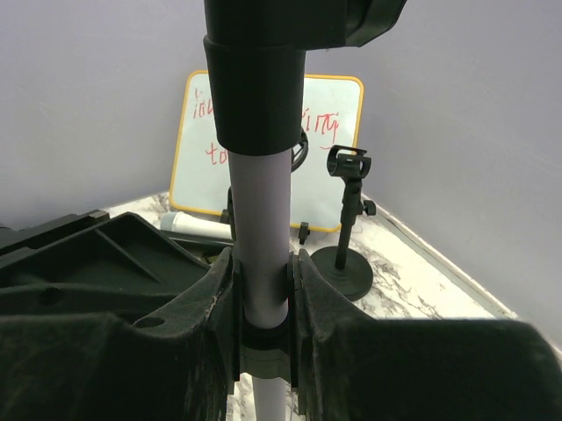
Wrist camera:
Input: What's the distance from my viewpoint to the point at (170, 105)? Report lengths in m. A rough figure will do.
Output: 0.71 m
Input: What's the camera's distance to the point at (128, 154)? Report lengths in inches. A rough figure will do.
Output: 28 in
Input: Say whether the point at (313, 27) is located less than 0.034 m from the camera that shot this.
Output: no
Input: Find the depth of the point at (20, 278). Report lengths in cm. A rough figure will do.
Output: 14 cm
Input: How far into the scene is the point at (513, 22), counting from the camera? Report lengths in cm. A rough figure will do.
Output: 40 cm
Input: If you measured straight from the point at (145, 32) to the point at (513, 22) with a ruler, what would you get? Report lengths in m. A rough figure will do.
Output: 0.57 m
